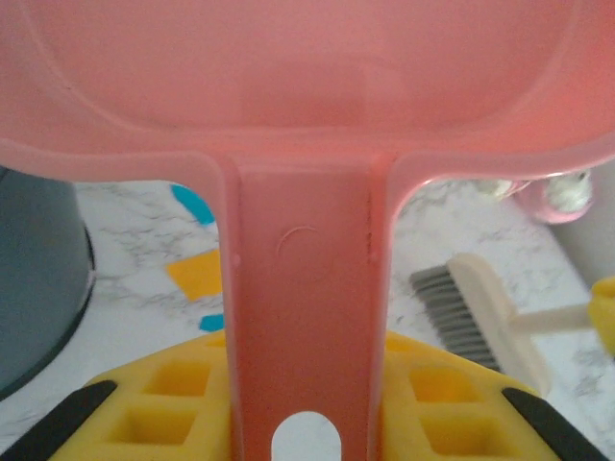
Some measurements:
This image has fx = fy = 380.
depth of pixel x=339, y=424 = 0.07 m
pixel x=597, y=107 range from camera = 0.07 m
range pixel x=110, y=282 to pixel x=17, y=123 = 0.33 m
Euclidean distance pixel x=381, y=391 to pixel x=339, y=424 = 0.01 m
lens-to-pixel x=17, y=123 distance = 0.07 m
